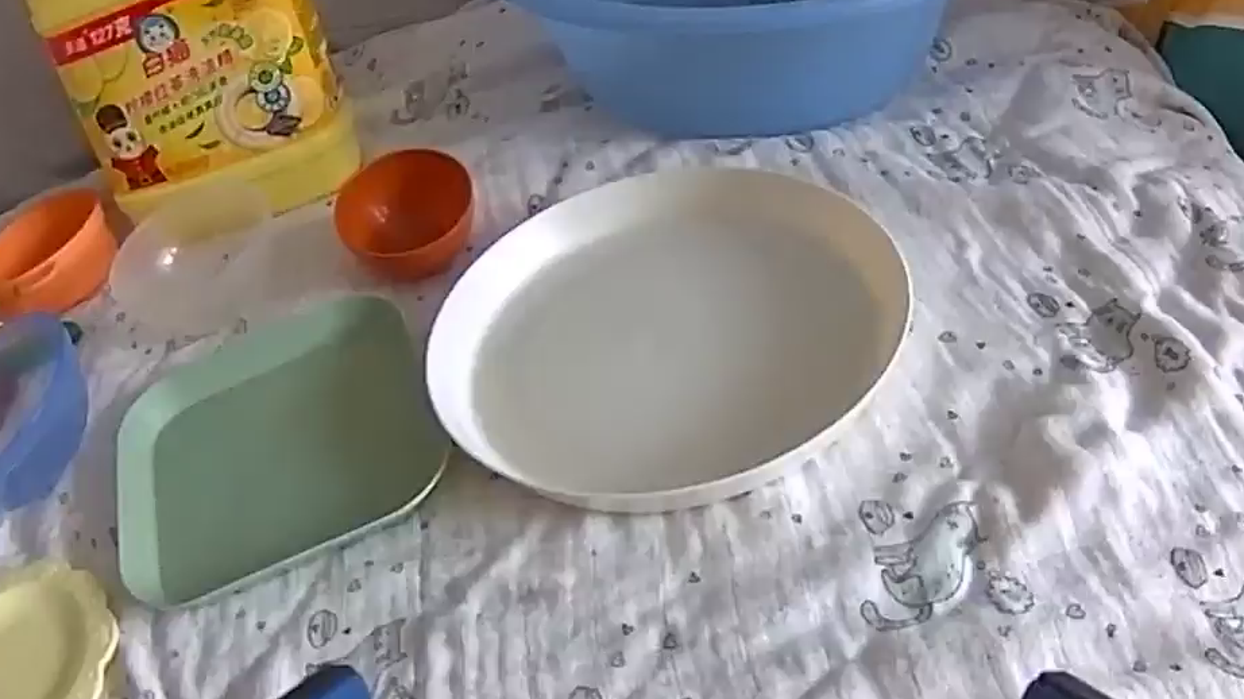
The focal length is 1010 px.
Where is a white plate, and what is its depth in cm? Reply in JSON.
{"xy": [665, 340], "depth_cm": 39.7}
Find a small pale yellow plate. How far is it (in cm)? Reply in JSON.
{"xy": [20, 656], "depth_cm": 32.5}
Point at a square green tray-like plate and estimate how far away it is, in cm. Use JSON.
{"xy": [298, 437], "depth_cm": 39.1}
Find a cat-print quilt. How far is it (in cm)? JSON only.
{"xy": [1161, 455], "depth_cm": 31.7}
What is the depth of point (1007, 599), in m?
0.291
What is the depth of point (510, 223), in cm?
47.3
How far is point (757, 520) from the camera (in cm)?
32.9
